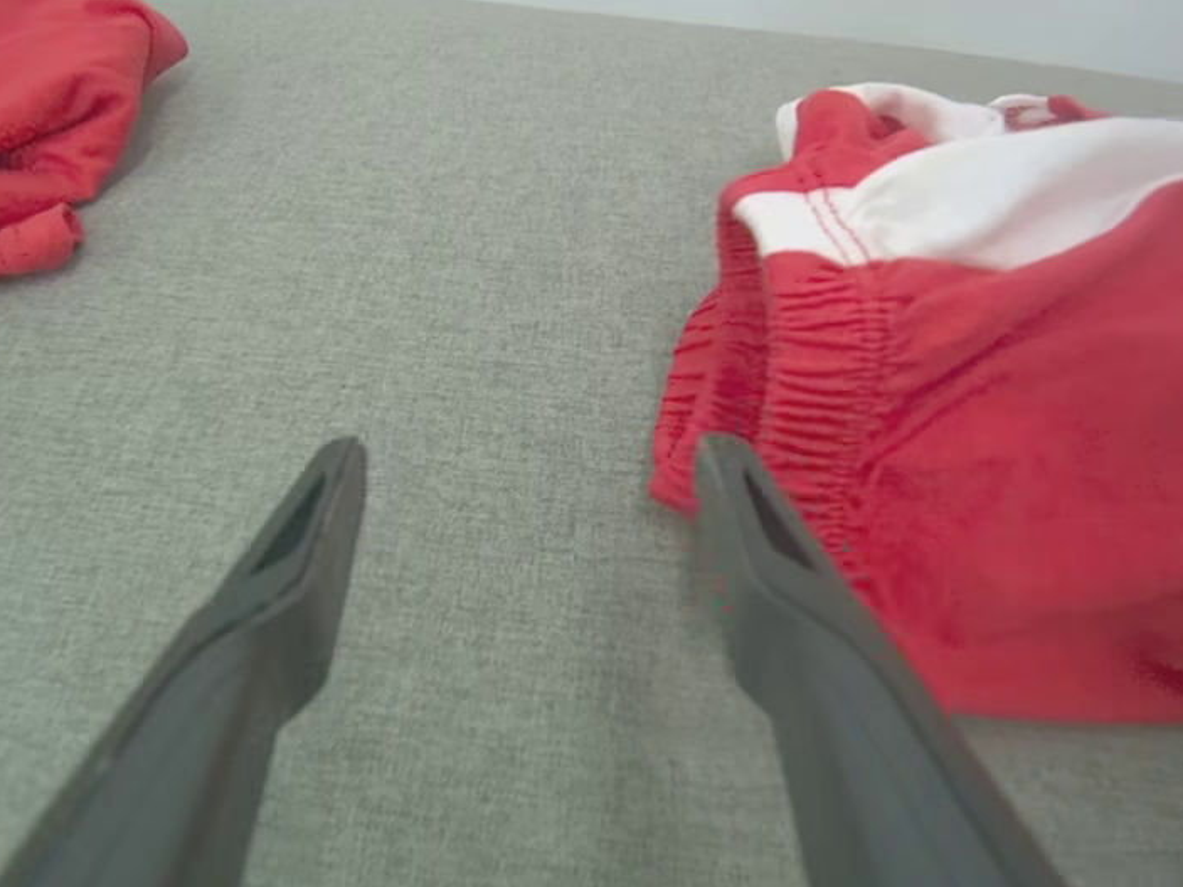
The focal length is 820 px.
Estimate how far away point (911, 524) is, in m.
0.149
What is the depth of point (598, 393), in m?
0.196
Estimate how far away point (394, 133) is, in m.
0.277
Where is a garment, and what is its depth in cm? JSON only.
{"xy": [1124, 472], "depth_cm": 14.0}
